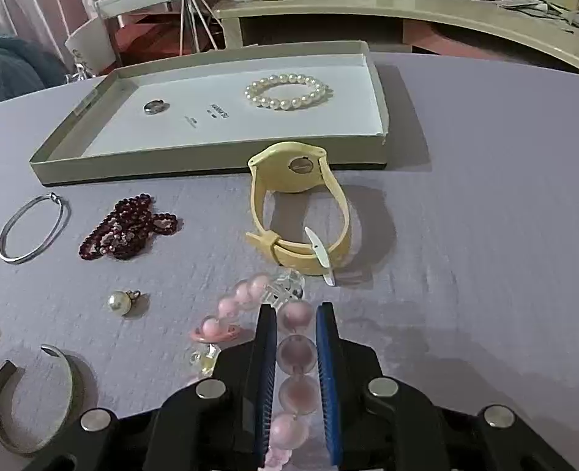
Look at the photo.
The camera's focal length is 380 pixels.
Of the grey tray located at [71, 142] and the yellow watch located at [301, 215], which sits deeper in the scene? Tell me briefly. The grey tray lies farther out.
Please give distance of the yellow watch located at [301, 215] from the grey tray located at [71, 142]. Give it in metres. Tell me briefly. ~0.25 m
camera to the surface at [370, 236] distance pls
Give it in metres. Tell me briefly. The surface at [370, 236] sits about 0.21 m away.
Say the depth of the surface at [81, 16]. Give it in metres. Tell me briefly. Roughly 0.92 m.
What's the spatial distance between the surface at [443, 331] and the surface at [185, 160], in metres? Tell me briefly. About 0.20 m apart.
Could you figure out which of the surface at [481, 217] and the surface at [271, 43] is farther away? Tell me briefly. That would be the surface at [271, 43].
